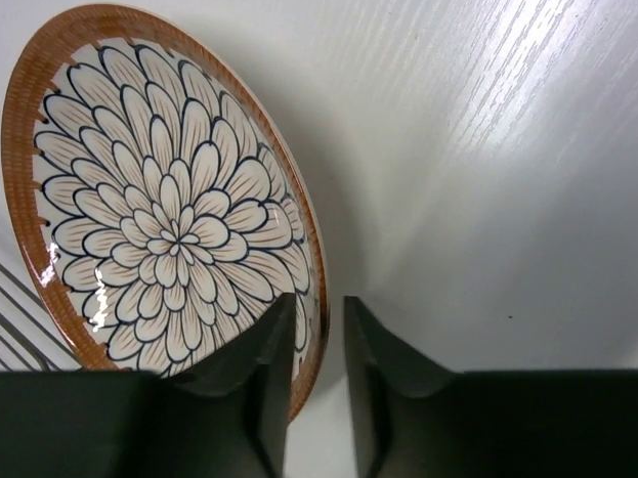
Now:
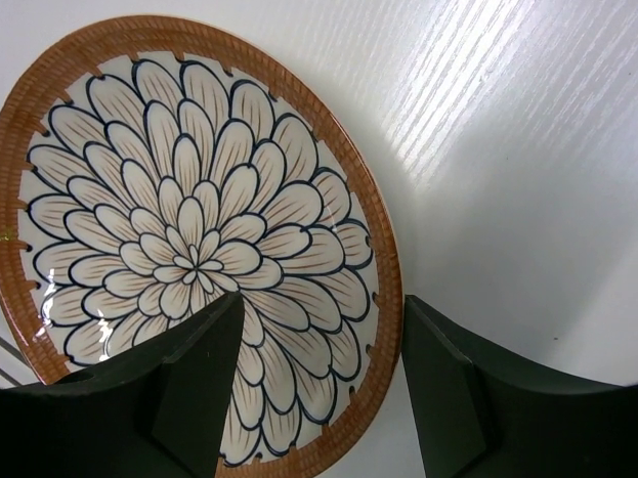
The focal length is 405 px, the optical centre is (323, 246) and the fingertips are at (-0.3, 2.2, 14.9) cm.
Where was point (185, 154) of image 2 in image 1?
[159, 134]
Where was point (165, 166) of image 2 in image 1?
[145, 146]
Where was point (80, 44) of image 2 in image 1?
[50, 37]
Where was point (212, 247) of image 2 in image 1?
[189, 221]
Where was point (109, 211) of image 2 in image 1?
[108, 189]
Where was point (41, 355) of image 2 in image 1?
[64, 316]
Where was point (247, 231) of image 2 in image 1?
[215, 206]
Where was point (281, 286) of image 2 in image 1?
[247, 258]
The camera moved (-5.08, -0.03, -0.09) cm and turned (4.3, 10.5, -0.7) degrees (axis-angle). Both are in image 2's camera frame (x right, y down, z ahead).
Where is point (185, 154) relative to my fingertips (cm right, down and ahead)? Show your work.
Same point in image 1: (159, 134)
Lens distortion: small
With the camera's turn undone = (159, 134) rotated by (-4.3, -10.5, 0.7) degrees = (70, 154)
Disparity in x = 70 - 185 = -115 px
Pixels from centre = 70 - 323 = -253 px
Depth = (focal length × move right - pixels from centre × move ahead) / disparity = (405 × (-5.08) - (-253) × (-0.09)) / (-115) = (-2057.4 - 22.77) / (-115) = -2080.17 / (-115) = 18.1 cm
Right of the camera = (x - centre x) × depth / focal length = (185 - 323) × 18.1 / 405 = -6.2 cm
Down from the camera = (y - centre y) × depth / focal length = (154 - 246) × 18.1 / 405 = -4.1 cm
From the fingertips = (right, down, depth) - fingertips = (-6.2, -4.1, 18.1) - (-0.3, 2.2, 14.9) = (-5.9, -6.3, 3.2) cm
Would the fingertips close on that exact spot? no
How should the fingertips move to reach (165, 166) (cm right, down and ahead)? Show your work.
Same point in image 1: (145, 146)
Lens distortion: small
With the camera's turn undone = (145, 146) rotated by (-4.3, -10.5, 0.7) degrees = (53, 166)
Disparity in x = 53 - 165 = -112 px
Pixels from centre = 53 - 323 = -270 px
Depth = (focal length × move right - pixels from centre × move ahead) / disparity = (405 × (-5.08) - (-270) × (-0.09)) / (-112) = (-2057.4 - 24.3) / (-112) = -2081.7 / (-112) = 18.6 cm
Right of the camera = (x - centre x) × depth / focal length = (165 - 323) × 18.6 / 405 = -7.3 cm
Down from the camera = (y - centre y) × depth / focal length = (166 - 246) × 18.6 / 405 = -3.7 cm
From the fingertips = (right, down, depth) - fingertips = (-7.3, -3.7, 18.6) - (-0.3, 2.2, 14.9) = (-7.0, -5.9, 3.7) cm
Would the fingertips close on that exact spot? no
